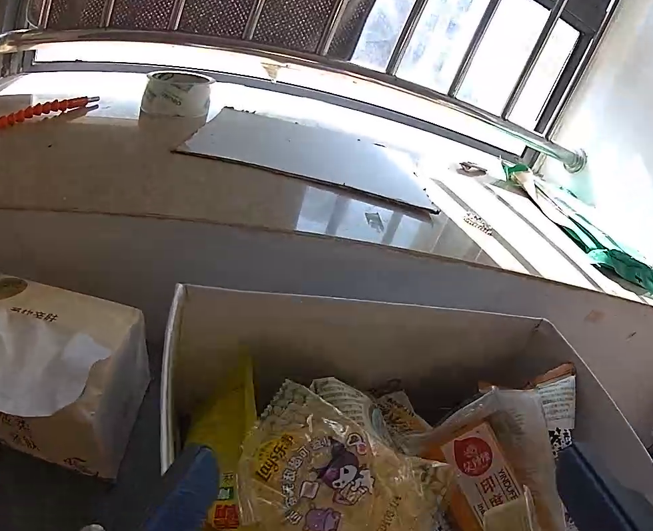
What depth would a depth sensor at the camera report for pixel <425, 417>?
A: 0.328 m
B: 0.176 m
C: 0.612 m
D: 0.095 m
A

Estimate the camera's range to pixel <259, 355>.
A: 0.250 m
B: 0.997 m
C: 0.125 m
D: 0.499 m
A

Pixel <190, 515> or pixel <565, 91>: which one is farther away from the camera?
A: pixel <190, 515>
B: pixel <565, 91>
B

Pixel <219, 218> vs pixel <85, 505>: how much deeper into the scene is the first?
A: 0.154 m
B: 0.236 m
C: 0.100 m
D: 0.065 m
C

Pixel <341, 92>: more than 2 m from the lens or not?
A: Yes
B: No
B

